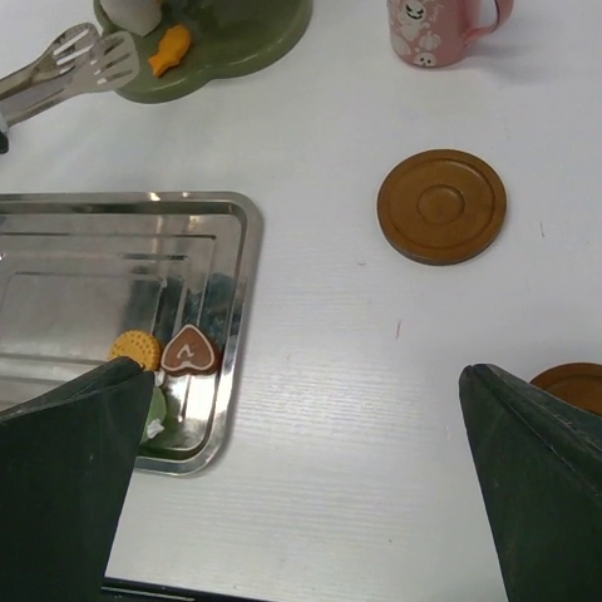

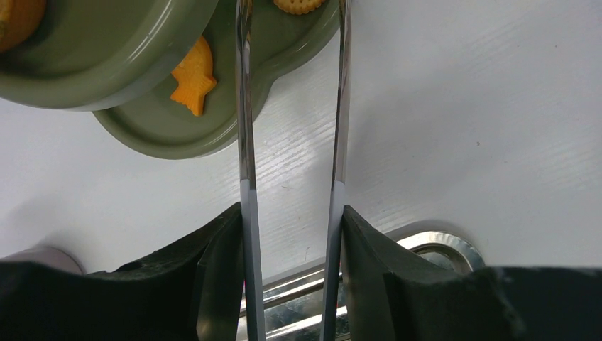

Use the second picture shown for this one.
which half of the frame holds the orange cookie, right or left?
Left.
